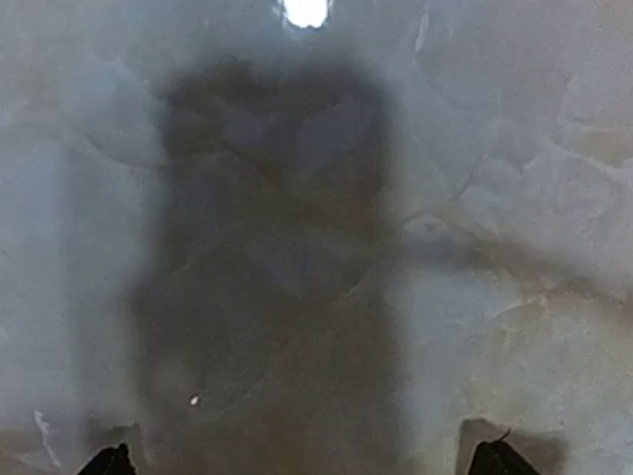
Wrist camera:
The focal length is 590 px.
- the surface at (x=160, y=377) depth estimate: 4.0 inches
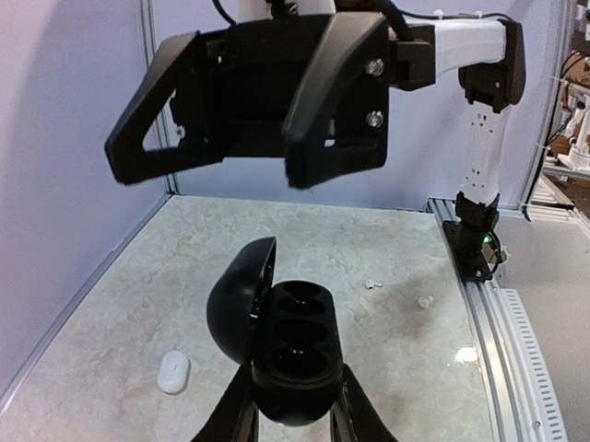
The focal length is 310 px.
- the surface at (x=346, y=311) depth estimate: 19.3 inches
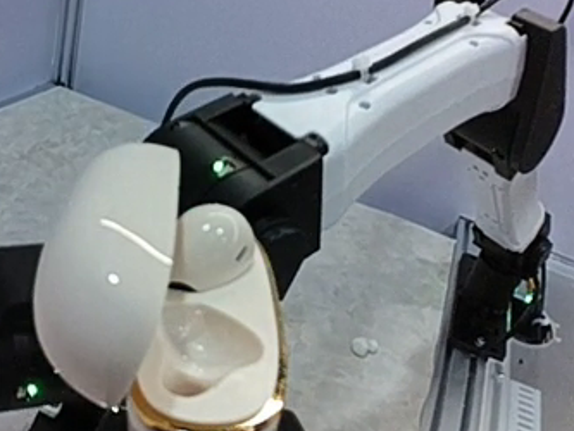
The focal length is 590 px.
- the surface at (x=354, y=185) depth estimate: 11.0 inches
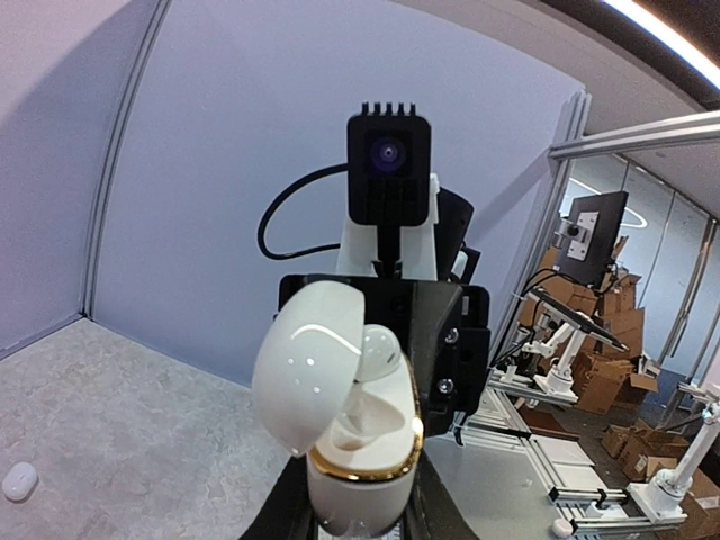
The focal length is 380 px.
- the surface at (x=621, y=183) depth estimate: 139.0 inches
